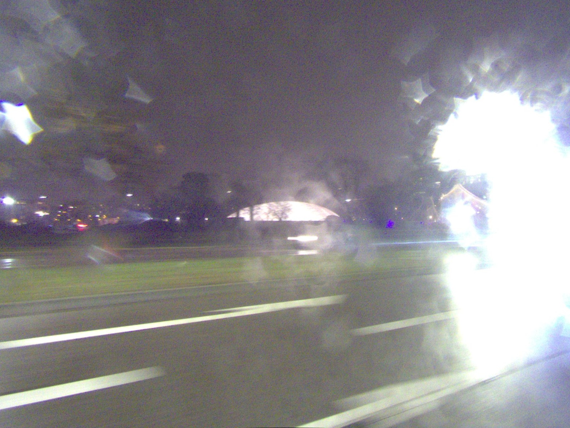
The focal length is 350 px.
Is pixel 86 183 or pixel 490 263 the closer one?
pixel 490 263

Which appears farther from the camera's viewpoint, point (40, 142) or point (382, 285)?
point (40, 142)

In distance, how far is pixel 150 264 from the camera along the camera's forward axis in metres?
9.02

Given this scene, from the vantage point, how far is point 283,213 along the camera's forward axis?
69987 millimetres

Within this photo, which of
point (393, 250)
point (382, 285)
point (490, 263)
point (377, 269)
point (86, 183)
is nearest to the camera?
point (382, 285)

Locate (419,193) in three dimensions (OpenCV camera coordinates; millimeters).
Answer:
(13572, -1963, 35262)

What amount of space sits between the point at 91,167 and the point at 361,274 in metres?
16.6

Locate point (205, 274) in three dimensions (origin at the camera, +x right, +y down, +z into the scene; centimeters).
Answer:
(-175, 129, 777)

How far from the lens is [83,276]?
7215 mm

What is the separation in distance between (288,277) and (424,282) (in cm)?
325

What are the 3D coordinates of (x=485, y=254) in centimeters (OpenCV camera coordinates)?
(723, 142, 1258)

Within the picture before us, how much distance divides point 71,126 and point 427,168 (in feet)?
99.3

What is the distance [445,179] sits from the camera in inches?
1405

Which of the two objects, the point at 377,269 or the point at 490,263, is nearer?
the point at 377,269

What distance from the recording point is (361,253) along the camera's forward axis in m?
12.6

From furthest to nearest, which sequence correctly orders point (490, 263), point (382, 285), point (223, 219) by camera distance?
point (223, 219) → point (490, 263) → point (382, 285)

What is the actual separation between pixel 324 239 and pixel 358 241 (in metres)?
2.80

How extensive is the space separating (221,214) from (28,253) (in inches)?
2143

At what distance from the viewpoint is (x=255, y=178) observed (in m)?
24.2

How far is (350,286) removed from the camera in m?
7.88

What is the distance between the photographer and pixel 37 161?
62.5 feet

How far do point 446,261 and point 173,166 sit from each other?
15499mm

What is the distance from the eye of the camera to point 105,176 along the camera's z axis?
2040cm
